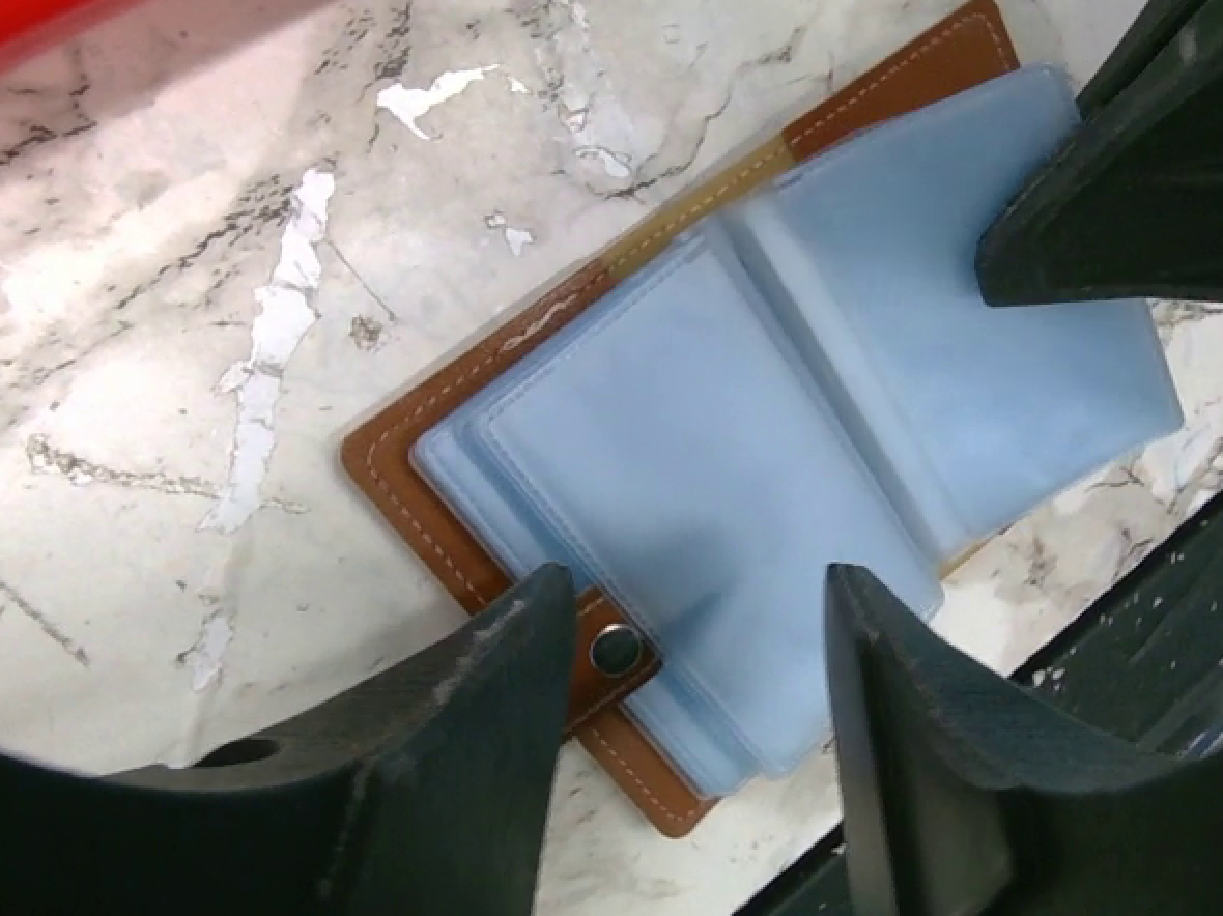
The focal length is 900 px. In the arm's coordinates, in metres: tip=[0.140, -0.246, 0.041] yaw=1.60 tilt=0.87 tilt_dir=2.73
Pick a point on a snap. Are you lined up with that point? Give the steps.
Snap: pixel (618, 649)
Spot straight below the gripper: (665, 565)
Error right in the image ≈ -0.008 m
Error up in the image ≈ -0.015 m
Image right, in the arm's axes = (cos(yaw), sin(yaw)) = (cos(1.60), sin(1.60)) = (-0.029, 1.000)
Image up, in the arm's axes = (-sin(yaw), cos(yaw)) = (-1.000, -0.029)
Move = error right × image right + error up × image up = -0.008 × (-0.029, 1.000) + (-0.015) × (-1.000, -0.029) = (0.015, -0.008) m
New position = tip + move = (0.140, -0.246) + (0.015, -0.008) = (0.155, -0.254) m
Distance to move = √(0.015² + (-0.008)²) = 0.017 m
Lined up (within 0.02 m)? 0.017 < 0.02, so yes
